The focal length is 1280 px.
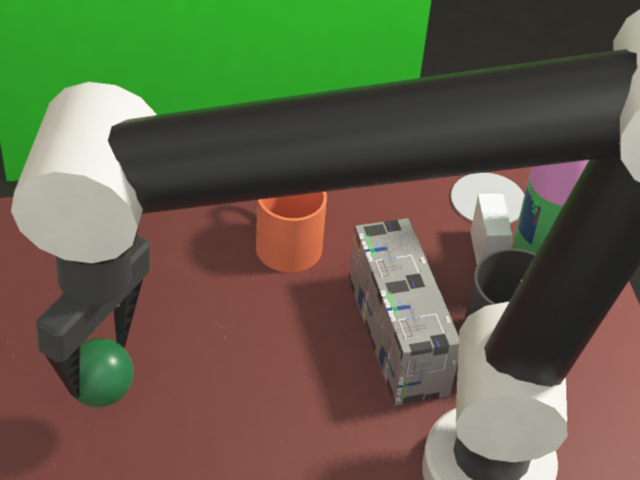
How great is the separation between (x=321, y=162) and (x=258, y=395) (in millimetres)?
444

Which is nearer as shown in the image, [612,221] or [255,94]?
[612,221]

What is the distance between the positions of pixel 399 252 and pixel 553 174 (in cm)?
18.1

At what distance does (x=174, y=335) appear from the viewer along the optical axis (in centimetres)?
138.5

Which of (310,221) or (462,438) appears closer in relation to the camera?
(462,438)

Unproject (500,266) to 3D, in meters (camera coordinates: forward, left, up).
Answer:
(1.370, -0.193, -0.028)

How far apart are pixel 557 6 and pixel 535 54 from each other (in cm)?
22.4

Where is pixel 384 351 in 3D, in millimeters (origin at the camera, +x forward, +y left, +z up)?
(1344, -67, -117)

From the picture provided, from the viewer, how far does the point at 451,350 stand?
129.2 centimetres

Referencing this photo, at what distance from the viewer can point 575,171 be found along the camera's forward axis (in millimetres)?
1314

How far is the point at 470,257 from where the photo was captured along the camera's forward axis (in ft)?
4.895

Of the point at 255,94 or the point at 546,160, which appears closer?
the point at 546,160

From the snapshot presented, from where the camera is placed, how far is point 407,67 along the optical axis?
2722 millimetres

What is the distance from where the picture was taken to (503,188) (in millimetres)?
1571

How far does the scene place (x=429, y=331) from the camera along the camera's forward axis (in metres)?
1.295

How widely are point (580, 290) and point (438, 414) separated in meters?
0.347

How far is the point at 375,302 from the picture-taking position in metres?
1.352
